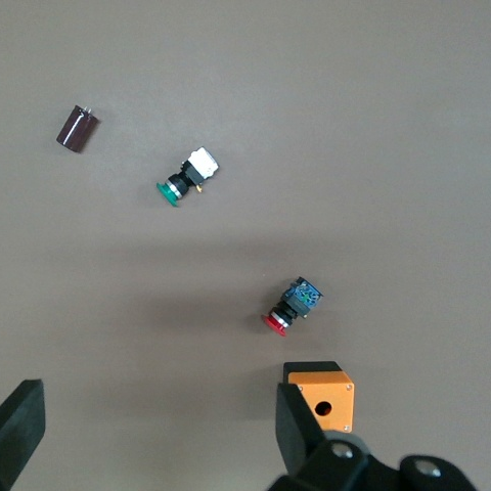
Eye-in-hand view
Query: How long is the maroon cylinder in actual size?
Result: 54mm
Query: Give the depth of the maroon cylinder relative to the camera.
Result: 488mm
